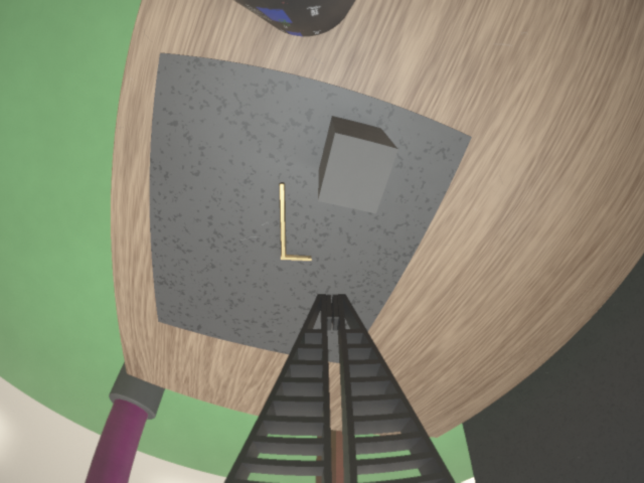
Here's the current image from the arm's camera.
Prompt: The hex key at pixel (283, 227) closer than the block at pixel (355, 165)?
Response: no

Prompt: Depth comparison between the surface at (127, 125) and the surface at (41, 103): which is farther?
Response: the surface at (41, 103)

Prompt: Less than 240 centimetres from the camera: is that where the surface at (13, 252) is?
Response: yes

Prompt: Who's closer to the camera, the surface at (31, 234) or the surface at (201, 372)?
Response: the surface at (201, 372)

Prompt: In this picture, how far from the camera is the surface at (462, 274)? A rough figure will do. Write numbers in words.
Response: twenty-five centimetres

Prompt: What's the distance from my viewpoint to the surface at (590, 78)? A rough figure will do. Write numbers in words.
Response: fifteen centimetres

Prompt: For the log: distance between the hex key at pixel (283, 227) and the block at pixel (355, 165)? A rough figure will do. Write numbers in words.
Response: nine centimetres

